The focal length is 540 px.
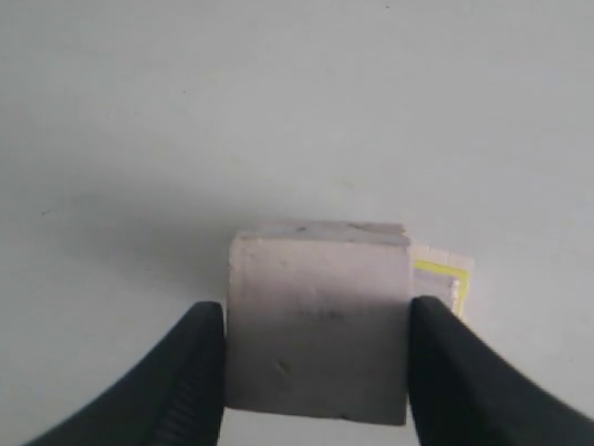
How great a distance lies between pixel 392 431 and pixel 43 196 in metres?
0.458

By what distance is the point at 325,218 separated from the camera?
1.363ft

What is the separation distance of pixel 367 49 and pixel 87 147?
0.249 meters

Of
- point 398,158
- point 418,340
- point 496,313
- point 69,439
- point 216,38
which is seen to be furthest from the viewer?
point 216,38

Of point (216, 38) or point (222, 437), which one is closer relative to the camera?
point (222, 437)

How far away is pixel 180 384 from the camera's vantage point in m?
0.087

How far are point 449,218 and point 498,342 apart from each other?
9.1cm

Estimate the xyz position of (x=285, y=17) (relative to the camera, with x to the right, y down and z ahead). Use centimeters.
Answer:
(-0.9, -17.2, 44.8)

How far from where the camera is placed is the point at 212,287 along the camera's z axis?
0.426 meters

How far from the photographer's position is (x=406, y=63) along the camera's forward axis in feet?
1.380

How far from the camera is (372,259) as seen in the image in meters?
0.110

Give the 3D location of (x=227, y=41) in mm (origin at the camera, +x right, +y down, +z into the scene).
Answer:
(-59, -153, 455)

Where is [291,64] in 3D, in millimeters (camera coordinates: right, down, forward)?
(-5, -130, 440)

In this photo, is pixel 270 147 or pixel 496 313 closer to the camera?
pixel 496 313

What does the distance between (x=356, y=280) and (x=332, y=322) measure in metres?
0.011

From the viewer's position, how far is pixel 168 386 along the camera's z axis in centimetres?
8.4

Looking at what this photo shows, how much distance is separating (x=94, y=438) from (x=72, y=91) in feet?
1.521

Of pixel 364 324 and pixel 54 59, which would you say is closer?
pixel 364 324

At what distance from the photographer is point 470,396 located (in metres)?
0.080

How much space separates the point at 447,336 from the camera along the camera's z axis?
3.82 inches

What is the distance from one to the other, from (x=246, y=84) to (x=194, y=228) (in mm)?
125

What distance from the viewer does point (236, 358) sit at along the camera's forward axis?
115 mm

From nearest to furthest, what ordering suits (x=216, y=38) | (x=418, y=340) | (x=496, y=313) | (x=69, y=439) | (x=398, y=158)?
(x=69, y=439)
(x=418, y=340)
(x=496, y=313)
(x=398, y=158)
(x=216, y=38)
